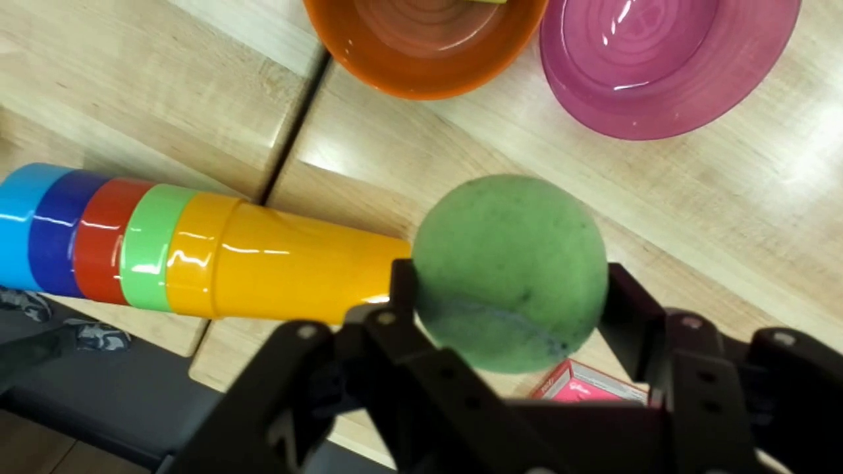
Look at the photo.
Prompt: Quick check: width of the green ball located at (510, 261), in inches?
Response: About 2.2 in.

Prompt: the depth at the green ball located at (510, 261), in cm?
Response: About 12.6 cm.

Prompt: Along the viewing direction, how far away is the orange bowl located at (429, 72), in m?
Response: About 0.268 m.

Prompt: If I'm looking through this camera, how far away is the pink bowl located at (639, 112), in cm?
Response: About 27.6 cm.

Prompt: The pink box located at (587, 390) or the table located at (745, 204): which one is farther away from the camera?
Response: The pink box.

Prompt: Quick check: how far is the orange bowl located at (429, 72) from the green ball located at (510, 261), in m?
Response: About 0.173 m.

